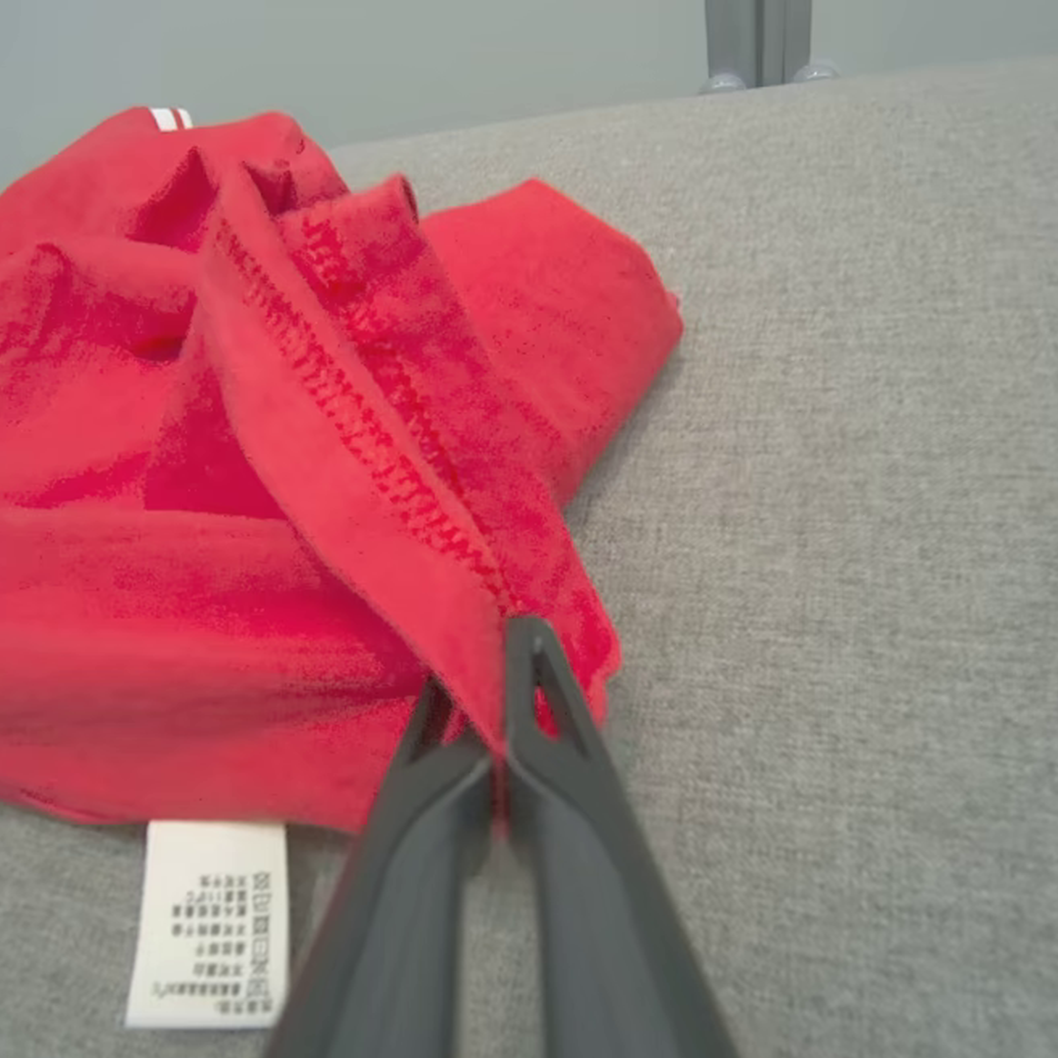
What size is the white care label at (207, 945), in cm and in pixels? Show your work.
Physical size ≈ 3.2 cm
Endpoints: (206, 1027), (210, 823)
Apparent size = sqrt((210 - 206)^2 + (1027 - 823)^2) = 204 px
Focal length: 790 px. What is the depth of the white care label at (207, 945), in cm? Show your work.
Distance = focal length * physical size / apparent size = 790 * 3.2 / 204 = 12.4 cm
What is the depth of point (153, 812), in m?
0.144
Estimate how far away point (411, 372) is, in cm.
12.7
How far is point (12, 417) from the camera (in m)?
0.219
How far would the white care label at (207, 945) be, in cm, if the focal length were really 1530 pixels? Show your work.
Distance = focal length * physical size / apparent size = 1530 * 3.2 / 204 = 24.0 cm
